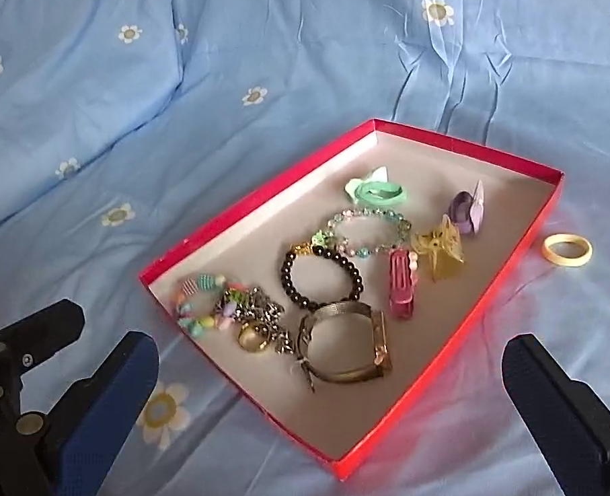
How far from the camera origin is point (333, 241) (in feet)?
1.059

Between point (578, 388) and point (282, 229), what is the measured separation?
295 mm

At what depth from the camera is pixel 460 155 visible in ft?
1.186

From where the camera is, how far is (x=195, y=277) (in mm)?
325

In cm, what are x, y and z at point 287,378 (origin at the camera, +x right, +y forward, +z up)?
(-1.1, 23.9, -7.8)

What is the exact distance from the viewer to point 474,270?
0.882 feet

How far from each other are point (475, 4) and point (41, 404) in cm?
68.2

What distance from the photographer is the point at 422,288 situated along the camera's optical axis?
26.9 centimetres

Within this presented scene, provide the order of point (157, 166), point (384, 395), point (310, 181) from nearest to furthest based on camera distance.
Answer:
1. point (384, 395)
2. point (310, 181)
3. point (157, 166)

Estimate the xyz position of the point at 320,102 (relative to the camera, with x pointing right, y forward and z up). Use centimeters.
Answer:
(2.2, 58.3, 21.3)

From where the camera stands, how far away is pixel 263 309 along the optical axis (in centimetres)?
28.1

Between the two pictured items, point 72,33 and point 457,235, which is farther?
point 72,33

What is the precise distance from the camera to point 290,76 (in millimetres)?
632

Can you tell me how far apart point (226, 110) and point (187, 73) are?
0.210 meters

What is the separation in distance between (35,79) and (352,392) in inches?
30.13

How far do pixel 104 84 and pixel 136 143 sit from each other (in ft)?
0.518

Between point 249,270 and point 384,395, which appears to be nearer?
point 384,395

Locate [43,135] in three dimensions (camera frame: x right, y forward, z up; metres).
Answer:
(-0.455, 0.591, 0.182)

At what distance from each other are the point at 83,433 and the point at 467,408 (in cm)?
18.5

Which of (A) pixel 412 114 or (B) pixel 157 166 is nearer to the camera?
(A) pixel 412 114

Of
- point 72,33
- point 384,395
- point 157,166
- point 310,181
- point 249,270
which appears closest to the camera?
point 384,395

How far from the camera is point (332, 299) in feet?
0.921

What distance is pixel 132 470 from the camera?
0.209 meters
